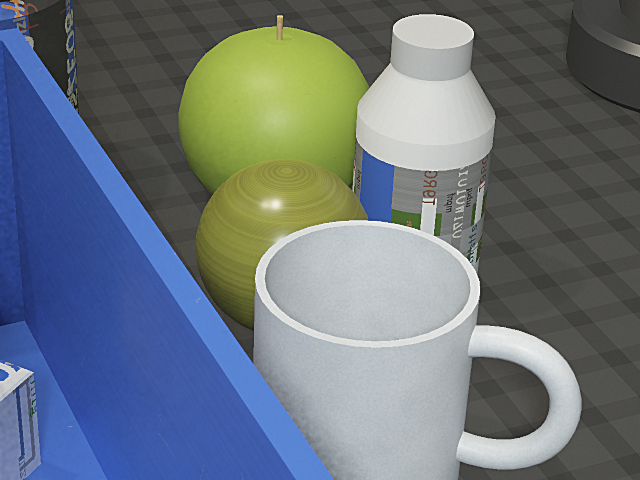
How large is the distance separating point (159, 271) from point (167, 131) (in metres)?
0.320

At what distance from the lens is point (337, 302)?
1.710 feet

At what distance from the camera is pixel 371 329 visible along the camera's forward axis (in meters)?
0.528

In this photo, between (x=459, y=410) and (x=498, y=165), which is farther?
(x=498, y=165)

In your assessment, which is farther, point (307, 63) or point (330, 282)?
point (307, 63)

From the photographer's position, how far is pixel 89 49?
78.4cm

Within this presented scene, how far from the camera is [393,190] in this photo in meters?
0.569

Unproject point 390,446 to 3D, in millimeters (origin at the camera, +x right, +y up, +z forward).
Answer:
(22, -64, 470)

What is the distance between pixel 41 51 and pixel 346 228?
167mm

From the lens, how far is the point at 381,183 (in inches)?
22.49

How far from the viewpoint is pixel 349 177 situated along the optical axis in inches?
24.77

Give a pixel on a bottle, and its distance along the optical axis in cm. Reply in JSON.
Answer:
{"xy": [427, 136], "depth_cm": 55.6}

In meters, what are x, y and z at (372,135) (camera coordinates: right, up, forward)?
(0.020, 0.039, 0.565)

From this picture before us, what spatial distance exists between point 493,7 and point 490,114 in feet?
0.956

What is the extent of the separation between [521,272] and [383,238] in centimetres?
13.3

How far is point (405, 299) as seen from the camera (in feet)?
1.697

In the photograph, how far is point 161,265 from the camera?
40.3 cm

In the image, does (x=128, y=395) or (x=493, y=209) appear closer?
(x=128, y=395)
